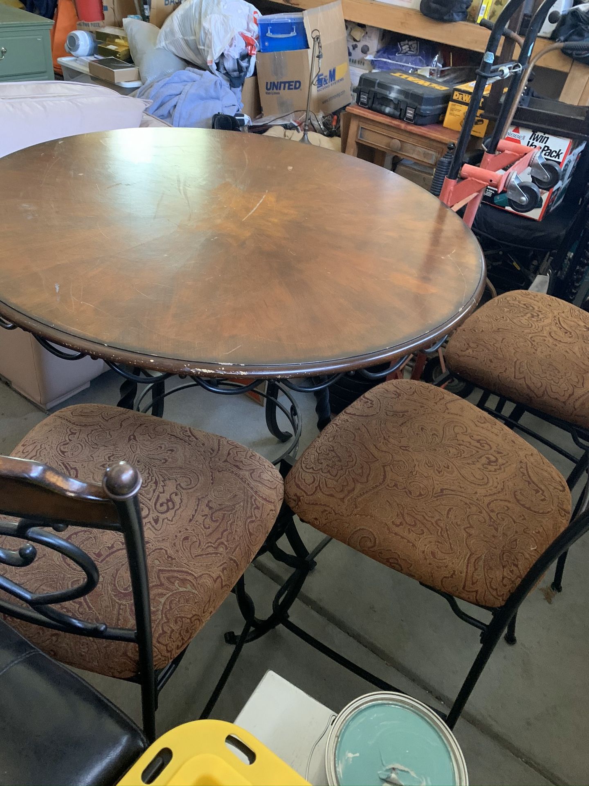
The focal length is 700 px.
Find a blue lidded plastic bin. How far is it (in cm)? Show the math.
Pixel: (282, 32)
Edges: (259, 31), (306, 34)
Size in pixels = sqrt((306 - 259)**2 + (34 - 31)**2) = 47 px
Physical size ~ 20.9 cm
Distance = focal length * physical size / size in pixels = 700 * 20.9 / 47 = 311.3 cm
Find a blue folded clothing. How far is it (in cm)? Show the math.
Pixel: (190, 98)
Edges: (137, 97), (239, 99)
Size in pixels = sqrt((239 - 137)**2 + (99 - 97)**2) = 102 px
Physical size ~ 42.6 cm
Distance = focal length * physical size / size in pixels = 700 * 42.6 / 102 = 292.4 cm
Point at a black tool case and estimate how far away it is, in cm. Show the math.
Pixel: (403, 96)
Edges: (355, 88), (448, 103)
Size in pixels = sqrt((448 - 355)**2 + (103 - 88)**2) = 94 px
Physical size ~ 34.1 cm
Distance = focal length * physical size / size in pixels = 700 * 34.1 / 94 = 253.9 cm
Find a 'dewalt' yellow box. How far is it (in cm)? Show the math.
Pixel: (461, 109)
Edges: (464, 82), (472, 135)
Size in pixels = sqrt((472 - 464)**2 + (135 - 82)**2) = 54 px
Physical size ~ 19.0 cm
Distance = focal length * physical size / size in pixels = 700 * 19.0 / 54 = 246.3 cm
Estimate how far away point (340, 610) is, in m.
1.84
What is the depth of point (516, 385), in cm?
180.0
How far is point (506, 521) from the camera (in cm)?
144.4
